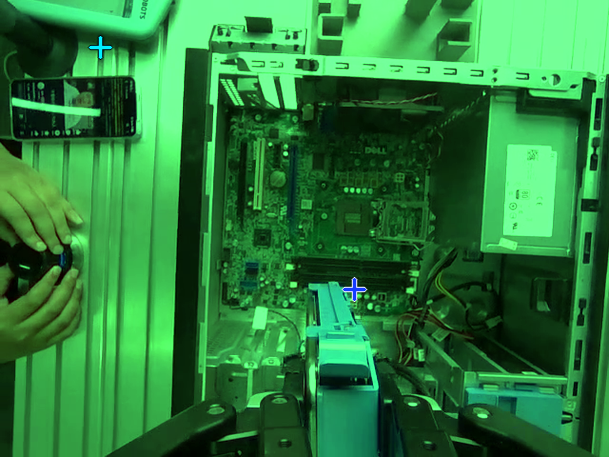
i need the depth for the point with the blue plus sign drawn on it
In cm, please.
46.5
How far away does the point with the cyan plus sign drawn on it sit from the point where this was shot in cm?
47.9
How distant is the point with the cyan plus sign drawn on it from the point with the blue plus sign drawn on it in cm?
44.8
